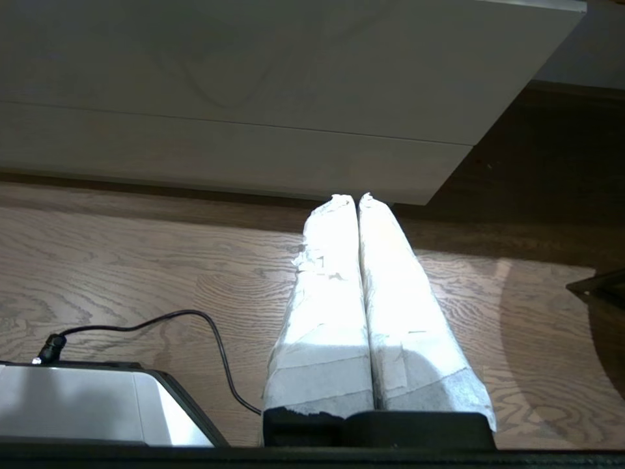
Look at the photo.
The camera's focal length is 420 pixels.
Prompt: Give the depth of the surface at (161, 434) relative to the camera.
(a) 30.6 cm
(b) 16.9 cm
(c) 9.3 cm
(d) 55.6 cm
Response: d

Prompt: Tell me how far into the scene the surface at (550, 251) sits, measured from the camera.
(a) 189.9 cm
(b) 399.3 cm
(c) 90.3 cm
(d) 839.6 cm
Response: c

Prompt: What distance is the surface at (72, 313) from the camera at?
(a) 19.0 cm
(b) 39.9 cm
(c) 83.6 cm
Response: c

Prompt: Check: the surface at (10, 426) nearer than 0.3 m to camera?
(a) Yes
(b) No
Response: b

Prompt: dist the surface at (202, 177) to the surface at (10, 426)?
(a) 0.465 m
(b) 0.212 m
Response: a

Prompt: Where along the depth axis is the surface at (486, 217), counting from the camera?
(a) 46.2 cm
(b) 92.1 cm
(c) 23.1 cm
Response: b

